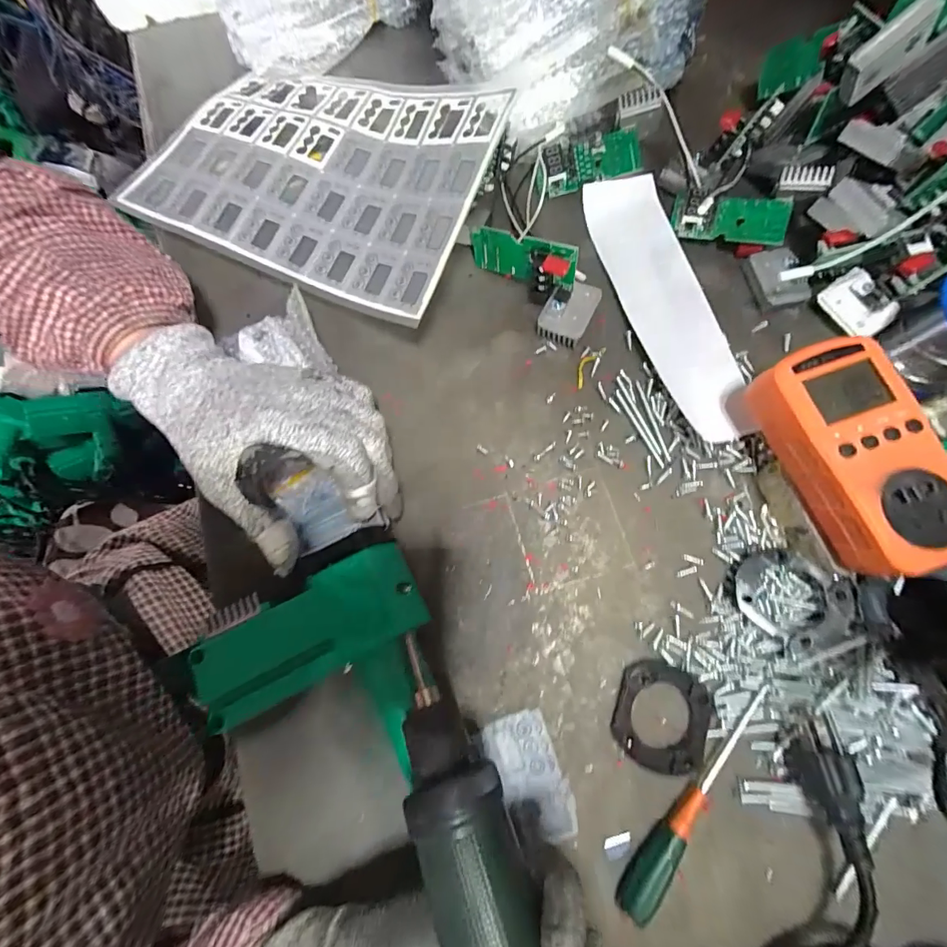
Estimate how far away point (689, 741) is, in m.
0.245
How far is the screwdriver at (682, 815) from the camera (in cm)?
23.9
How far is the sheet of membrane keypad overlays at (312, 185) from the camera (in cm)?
32.2
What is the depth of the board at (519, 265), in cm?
30.4
